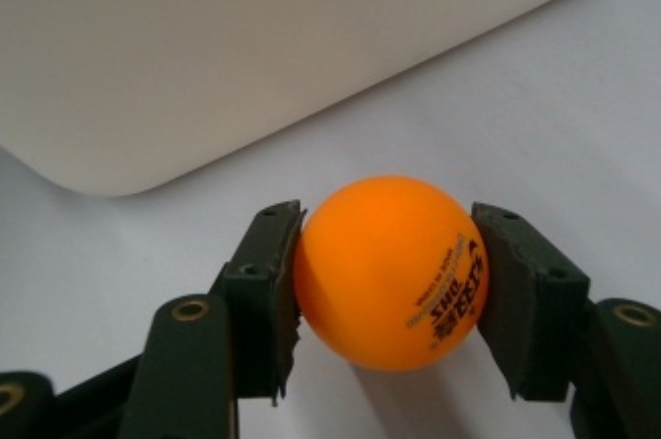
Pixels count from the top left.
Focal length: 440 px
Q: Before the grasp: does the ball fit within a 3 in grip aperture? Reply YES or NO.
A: YES
